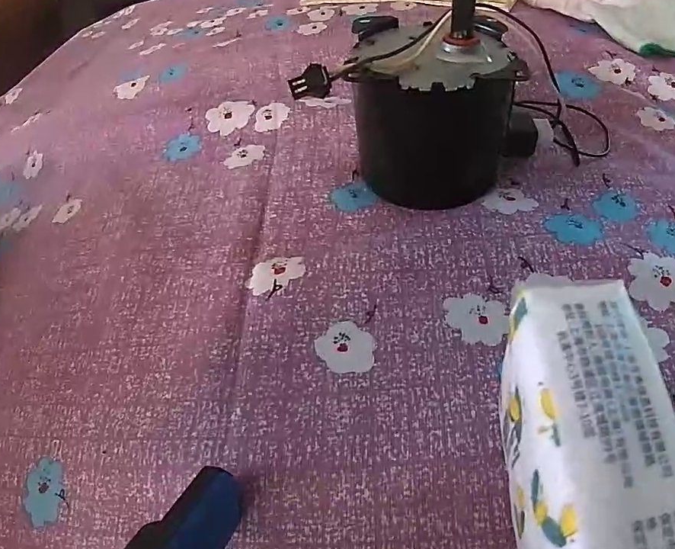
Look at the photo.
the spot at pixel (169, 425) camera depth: 12.9 cm.
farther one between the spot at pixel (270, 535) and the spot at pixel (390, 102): The spot at pixel (390, 102).
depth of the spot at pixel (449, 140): 15.1 cm.
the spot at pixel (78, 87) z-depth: 36.9 cm.
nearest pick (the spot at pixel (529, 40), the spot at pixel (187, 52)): The spot at pixel (529, 40).
